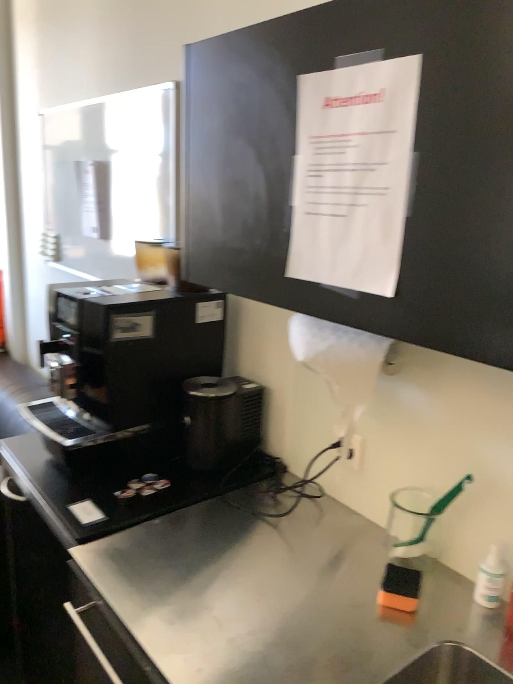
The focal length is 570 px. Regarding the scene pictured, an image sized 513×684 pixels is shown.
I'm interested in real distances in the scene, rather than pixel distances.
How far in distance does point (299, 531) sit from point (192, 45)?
1.02m

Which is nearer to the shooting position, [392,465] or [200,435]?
[392,465]

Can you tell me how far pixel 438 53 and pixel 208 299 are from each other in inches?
37.4

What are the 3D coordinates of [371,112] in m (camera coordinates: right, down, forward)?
(0.15, -0.30, 0.76)

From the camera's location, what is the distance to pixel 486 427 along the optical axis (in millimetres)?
1065

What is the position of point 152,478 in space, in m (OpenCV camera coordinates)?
(-0.26, 0.36, 1.41)

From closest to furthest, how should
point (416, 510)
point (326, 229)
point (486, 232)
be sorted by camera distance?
point (486, 232) < point (326, 229) < point (416, 510)

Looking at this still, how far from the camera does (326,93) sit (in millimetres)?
817

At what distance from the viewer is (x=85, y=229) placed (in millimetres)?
2482

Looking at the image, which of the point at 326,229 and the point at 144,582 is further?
the point at 144,582

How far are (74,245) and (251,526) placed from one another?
5.85ft

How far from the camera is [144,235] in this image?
6.59 ft

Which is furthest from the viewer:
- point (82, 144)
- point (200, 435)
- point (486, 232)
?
point (82, 144)

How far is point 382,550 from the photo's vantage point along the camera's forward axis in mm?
1241

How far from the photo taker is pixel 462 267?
2.21ft

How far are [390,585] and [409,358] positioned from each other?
430 millimetres

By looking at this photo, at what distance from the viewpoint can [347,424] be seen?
4.47 ft

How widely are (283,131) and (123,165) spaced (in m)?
1.35

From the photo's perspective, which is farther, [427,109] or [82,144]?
[82,144]

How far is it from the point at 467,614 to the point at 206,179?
3.13 ft

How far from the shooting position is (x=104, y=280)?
2.37 metres

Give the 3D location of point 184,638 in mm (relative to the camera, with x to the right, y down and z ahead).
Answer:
(-116, 495, 930)

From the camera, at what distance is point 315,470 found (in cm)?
148
